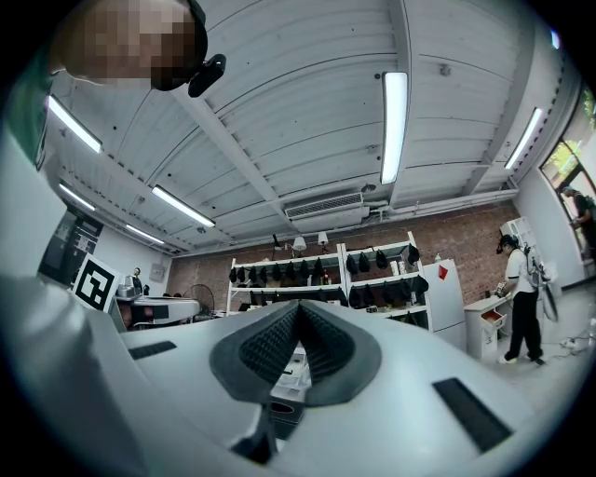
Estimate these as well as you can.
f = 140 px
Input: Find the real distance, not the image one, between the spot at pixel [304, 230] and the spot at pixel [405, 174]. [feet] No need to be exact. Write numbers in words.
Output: Seven feet
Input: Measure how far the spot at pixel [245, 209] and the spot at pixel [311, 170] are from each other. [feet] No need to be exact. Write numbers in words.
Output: Five feet
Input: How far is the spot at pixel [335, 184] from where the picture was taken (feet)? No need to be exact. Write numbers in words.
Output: Seven feet
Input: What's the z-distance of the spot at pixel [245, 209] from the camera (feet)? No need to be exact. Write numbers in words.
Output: Nine feet
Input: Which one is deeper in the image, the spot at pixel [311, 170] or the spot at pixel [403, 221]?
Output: The spot at pixel [403, 221]
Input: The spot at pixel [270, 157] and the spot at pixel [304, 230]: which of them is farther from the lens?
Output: The spot at pixel [304, 230]
